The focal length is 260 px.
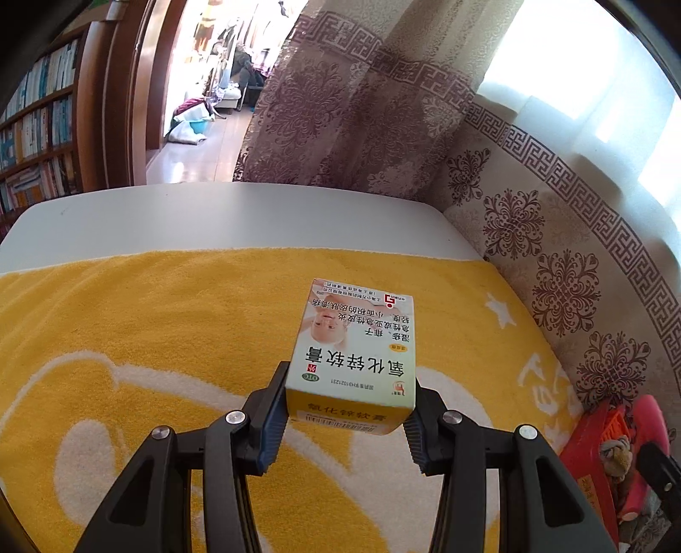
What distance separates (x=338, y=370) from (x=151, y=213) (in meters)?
0.288

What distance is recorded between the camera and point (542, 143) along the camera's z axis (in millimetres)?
245

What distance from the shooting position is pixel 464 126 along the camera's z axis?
0.394m

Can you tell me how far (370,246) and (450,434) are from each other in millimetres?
260

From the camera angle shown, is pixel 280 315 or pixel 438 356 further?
pixel 438 356

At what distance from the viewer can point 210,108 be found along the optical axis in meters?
1.905

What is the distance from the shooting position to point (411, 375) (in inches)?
3.47

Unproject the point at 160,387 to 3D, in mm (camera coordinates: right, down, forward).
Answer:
(-116, 55, 129)

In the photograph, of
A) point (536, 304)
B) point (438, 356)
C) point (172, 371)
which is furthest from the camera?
point (536, 304)

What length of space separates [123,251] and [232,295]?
5.12 inches

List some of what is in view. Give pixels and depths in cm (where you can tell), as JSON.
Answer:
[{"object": "yellow towel", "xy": [170, 319], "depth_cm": 16.1}, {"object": "small medicine box", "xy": [358, 353], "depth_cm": 9.0}, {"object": "white table", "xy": [213, 213], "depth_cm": 26.1}, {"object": "container", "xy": [596, 447]}]

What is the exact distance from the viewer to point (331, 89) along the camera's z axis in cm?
27.3

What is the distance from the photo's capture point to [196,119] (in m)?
1.787

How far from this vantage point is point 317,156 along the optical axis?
380 millimetres

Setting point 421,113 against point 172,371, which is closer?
point 172,371

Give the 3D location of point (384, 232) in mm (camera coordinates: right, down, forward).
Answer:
(54, -90, 342)

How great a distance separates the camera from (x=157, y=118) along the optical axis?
1.300 m

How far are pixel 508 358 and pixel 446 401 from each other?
0.120 metres
